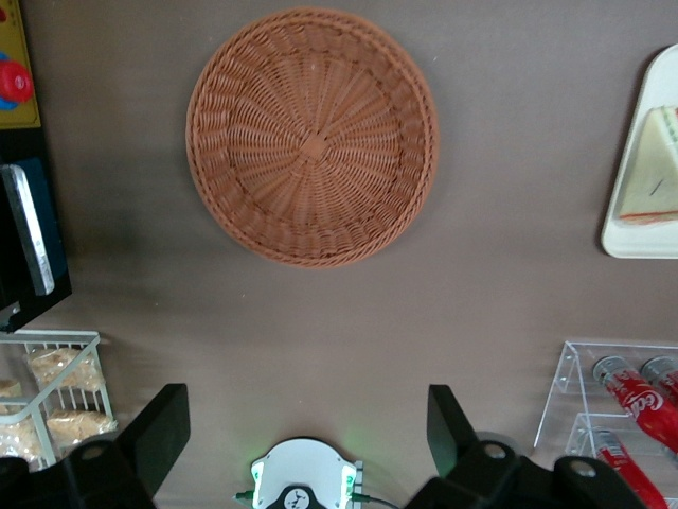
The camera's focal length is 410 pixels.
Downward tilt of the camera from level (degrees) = 68
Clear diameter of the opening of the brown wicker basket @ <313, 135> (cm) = 27.0
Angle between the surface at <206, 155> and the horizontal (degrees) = 55
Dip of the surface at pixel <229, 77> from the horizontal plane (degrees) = 50
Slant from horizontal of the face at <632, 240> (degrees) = 3
